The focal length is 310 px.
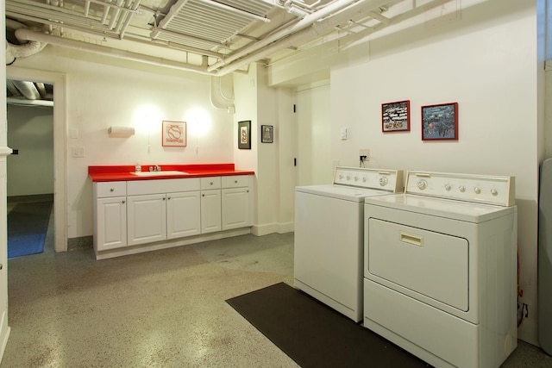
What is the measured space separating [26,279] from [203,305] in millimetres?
1894

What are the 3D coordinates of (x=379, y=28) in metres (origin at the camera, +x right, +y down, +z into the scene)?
(0.95, -1.42, 2.86)

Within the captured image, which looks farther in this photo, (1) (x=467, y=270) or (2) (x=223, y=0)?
(2) (x=223, y=0)

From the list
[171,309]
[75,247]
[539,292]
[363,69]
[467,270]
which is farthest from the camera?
[75,247]

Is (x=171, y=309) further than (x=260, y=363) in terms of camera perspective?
Yes

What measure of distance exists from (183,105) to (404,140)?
324cm

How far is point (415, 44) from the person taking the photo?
258cm

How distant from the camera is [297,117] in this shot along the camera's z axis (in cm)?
473

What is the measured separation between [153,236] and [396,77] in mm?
3220

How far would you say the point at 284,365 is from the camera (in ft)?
5.95

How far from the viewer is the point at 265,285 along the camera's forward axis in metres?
2.92

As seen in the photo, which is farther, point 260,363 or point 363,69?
point 363,69

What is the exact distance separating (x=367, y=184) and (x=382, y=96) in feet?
2.76

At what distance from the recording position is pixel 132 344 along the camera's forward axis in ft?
6.63

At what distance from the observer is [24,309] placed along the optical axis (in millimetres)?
2432

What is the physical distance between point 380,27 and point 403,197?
1657mm

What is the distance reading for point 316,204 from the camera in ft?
8.34

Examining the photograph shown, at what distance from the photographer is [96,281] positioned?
2992mm

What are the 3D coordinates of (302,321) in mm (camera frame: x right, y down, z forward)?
(195, 1015, 2312)

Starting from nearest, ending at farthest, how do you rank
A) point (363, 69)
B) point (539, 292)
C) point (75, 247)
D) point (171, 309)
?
point (539, 292)
point (171, 309)
point (363, 69)
point (75, 247)

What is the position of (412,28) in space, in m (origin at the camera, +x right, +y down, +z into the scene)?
(1.13, -1.29, 2.59)

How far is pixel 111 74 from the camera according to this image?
4070 millimetres

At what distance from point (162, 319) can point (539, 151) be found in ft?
9.24
